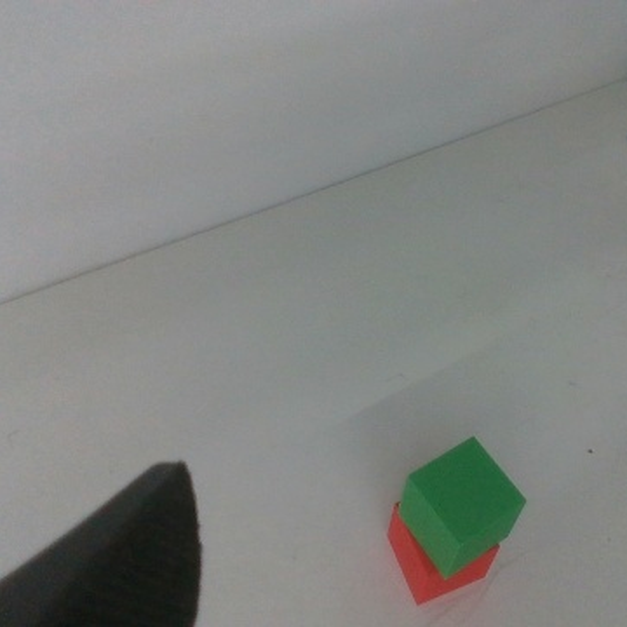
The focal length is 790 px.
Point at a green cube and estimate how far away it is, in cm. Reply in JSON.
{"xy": [460, 498], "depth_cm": 43.7}
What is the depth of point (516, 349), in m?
0.66
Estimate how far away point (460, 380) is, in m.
0.64
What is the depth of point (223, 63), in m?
0.58
